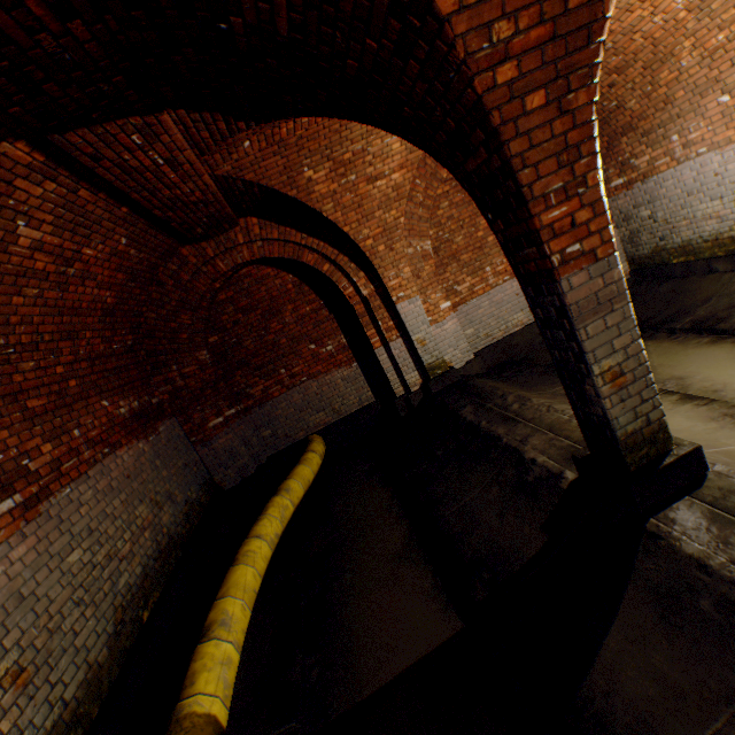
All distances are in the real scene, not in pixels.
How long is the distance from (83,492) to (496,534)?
429 cm

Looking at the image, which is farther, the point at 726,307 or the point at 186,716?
the point at 726,307

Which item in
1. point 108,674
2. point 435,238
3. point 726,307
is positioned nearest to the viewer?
point 108,674

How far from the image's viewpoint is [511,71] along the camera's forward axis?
80.2 inches

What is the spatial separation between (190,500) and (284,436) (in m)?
2.30

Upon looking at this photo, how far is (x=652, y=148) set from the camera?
247 inches

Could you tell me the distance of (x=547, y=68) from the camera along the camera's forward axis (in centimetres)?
209

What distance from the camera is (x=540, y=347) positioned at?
26.6ft

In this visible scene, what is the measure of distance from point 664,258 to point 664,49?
3416mm

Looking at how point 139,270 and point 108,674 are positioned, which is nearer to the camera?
point 108,674

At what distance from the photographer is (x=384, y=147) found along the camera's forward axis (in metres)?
5.45

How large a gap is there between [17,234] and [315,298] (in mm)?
4783

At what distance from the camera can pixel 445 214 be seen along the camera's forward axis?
24.5ft

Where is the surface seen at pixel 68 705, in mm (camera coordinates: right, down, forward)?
(-2283, 2581, 2805)

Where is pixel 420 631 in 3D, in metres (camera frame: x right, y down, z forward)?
(0.46, 2.27, 3.17)

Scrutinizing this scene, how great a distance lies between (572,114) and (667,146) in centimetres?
575

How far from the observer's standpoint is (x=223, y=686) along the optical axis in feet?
9.29

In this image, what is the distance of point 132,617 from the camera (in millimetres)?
3752

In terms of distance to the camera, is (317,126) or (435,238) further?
(435,238)

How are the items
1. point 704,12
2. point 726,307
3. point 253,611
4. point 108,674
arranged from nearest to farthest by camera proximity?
point 108,674, point 253,611, point 704,12, point 726,307

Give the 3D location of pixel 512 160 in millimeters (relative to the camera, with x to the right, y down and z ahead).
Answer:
(878, -1253, 2221)

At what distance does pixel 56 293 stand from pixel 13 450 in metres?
1.70

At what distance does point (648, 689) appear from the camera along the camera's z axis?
2.02m
